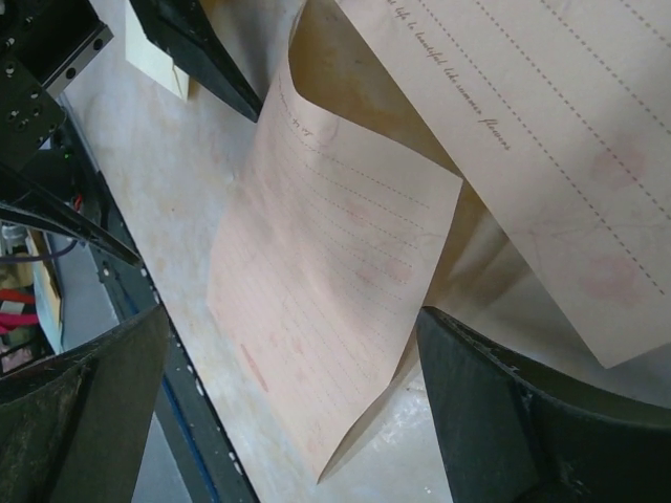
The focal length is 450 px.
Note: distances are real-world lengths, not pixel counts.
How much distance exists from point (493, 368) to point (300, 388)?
6.34 inches

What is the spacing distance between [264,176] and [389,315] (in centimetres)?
9.9

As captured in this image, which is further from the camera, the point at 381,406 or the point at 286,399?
the point at 286,399

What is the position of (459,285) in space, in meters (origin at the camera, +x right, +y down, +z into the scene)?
(0.042, 0.011, 0.156)

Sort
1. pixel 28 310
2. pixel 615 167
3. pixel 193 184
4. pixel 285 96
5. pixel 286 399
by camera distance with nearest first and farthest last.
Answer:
1. pixel 615 167
2. pixel 285 96
3. pixel 286 399
4. pixel 193 184
5. pixel 28 310

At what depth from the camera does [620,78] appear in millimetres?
85

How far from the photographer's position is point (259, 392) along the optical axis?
276mm

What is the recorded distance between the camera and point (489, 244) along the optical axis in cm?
14.5

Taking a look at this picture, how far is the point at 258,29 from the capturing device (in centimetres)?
21.5

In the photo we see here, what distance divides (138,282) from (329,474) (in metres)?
0.277

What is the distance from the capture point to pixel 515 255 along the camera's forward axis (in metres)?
0.139

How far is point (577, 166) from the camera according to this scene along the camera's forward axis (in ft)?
0.295

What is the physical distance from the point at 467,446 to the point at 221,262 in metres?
0.209

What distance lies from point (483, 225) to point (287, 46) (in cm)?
11.9

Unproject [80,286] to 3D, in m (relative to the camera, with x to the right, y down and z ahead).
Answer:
(-0.363, 0.050, 0.618)

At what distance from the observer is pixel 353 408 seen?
0.209 meters

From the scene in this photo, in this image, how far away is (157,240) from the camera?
368mm

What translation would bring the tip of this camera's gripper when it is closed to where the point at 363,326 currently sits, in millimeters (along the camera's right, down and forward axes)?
(26, 10, 45)

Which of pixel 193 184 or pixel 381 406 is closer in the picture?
pixel 381 406

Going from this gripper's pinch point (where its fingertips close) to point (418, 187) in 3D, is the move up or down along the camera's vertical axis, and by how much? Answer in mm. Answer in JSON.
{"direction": "up", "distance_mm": 43}

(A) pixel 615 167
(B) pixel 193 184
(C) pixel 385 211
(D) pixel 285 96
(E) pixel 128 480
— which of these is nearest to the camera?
(A) pixel 615 167

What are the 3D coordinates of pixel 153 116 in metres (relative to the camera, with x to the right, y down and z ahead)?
(-0.137, -0.101, 0.331)

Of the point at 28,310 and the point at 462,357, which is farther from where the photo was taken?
the point at 28,310

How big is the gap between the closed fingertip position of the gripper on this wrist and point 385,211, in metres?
0.052

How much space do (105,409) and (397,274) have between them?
0.356ft

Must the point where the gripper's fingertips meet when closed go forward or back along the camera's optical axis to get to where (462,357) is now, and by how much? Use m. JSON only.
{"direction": "back", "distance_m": 0.037}

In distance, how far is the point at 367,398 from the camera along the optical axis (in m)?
0.201
